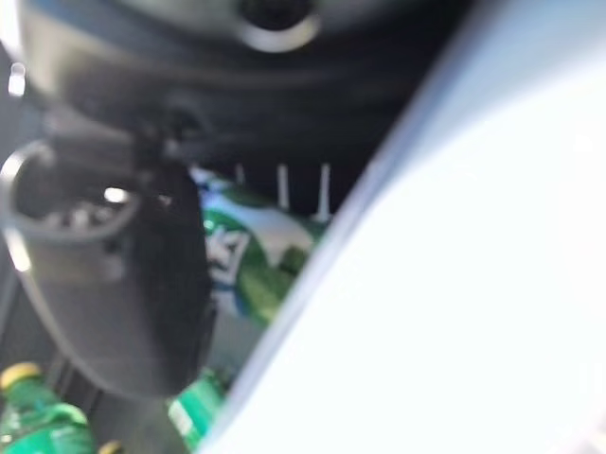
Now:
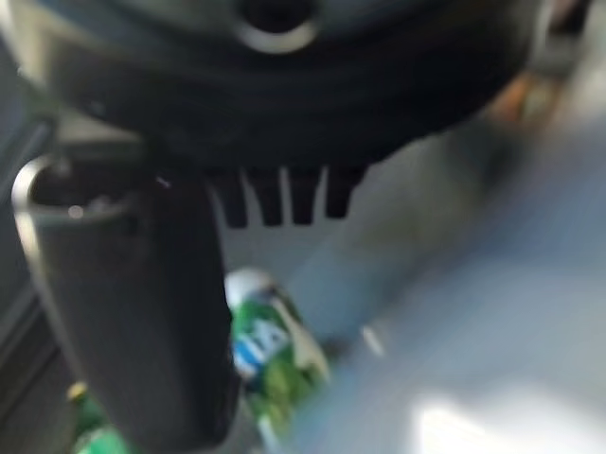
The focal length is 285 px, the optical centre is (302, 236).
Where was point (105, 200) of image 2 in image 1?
moved
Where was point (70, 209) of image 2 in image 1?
moved
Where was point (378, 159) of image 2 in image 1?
on the gripper
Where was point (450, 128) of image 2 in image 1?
moved
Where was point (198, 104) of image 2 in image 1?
moved
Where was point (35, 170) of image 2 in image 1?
on the gripper
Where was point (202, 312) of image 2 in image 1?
on the gripper
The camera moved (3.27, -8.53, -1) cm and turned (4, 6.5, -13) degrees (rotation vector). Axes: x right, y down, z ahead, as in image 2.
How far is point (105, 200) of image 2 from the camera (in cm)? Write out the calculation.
In image 1: it moved, so can't triangulate
Depth by eye ≈ 5.5 cm
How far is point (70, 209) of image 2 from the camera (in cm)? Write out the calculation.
In image 1: it moved, so can't triangulate
Depth by eye ≈ 5.3 cm
